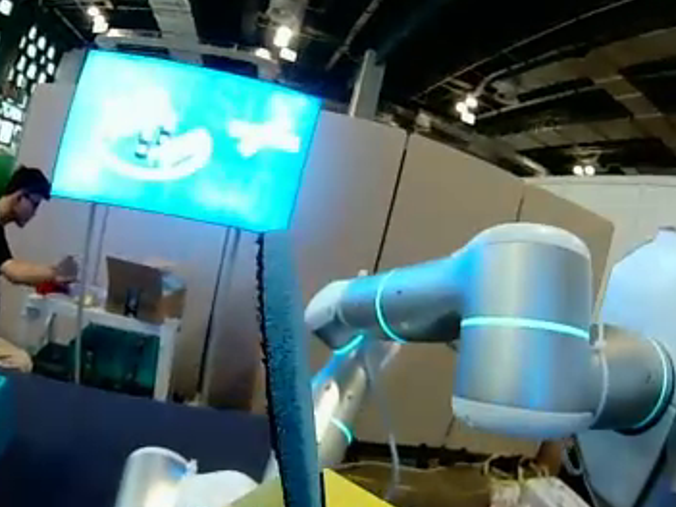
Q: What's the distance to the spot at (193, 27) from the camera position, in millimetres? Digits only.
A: 5730
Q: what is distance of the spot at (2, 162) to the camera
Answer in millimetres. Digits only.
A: 4483
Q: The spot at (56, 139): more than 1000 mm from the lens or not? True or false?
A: True.
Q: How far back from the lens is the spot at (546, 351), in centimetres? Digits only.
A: 28.8
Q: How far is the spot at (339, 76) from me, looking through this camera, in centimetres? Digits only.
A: 697.3
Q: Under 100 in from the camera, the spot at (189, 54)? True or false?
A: False.
